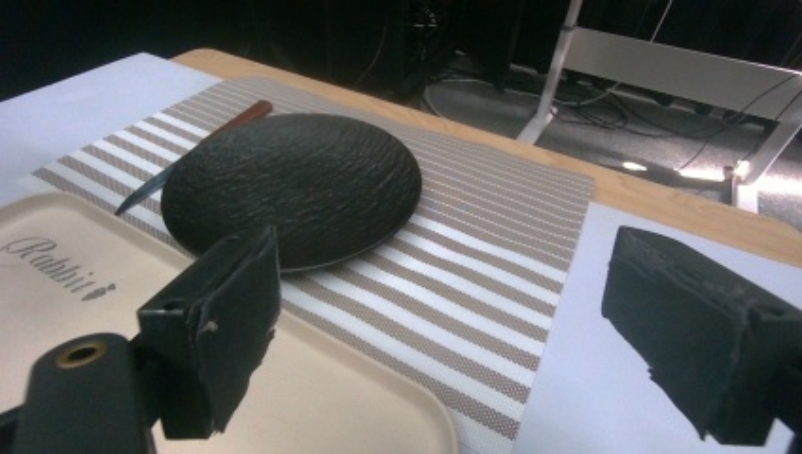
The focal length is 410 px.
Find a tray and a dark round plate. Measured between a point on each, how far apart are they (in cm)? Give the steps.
Tray: pixel (330, 401), depth ≈ 22.9 cm
Dark round plate: pixel (313, 174), depth ≈ 36.9 cm
Gap across the image ≈ 14.9 cm
Depth gap = 36.9 − 22.9 = 14.0 cm
Distance = √(gap across the image² + depth gap²) = √(14.9² + 14.0²) = 20.4 cm
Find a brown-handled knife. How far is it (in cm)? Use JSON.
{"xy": [260, 108], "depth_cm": 45.1}
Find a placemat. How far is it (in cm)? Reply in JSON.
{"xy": [441, 303], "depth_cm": 28.4}
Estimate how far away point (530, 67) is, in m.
2.067
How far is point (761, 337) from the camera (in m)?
0.058
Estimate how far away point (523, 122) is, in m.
1.744
